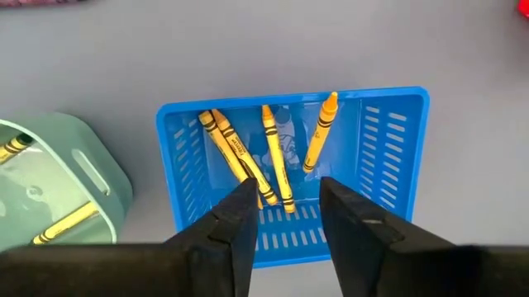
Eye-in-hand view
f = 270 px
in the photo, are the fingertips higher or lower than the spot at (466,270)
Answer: higher
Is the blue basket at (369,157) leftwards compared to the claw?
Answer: no
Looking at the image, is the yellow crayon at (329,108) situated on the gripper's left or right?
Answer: right
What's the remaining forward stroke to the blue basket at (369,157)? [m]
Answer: 0.093 metres
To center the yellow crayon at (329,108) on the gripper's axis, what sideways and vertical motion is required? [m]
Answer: 0.023 metres to the right, 0.025 metres up
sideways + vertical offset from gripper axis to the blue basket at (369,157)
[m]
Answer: 0.069 metres to the right, 0.023 metres down
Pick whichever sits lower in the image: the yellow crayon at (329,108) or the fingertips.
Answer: the fingertips
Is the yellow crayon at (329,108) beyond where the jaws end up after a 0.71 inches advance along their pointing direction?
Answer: yes
